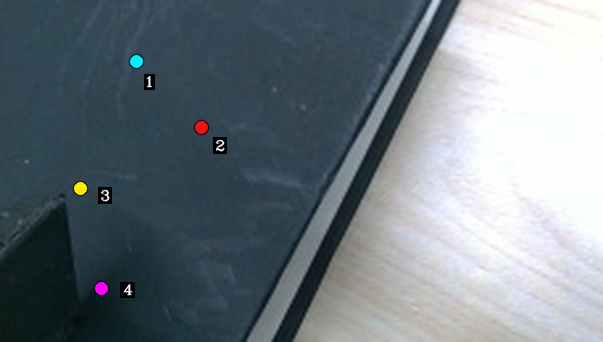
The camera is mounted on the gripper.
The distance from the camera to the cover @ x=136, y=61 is 4.2 inches.
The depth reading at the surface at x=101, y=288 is 3.6 inches.
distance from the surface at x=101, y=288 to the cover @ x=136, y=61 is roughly 1.6 inches
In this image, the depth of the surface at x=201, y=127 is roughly 3.9 inches.
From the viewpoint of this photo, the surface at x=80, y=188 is 3.8 inches away.
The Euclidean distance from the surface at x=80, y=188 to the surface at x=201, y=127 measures 0.9 inches.
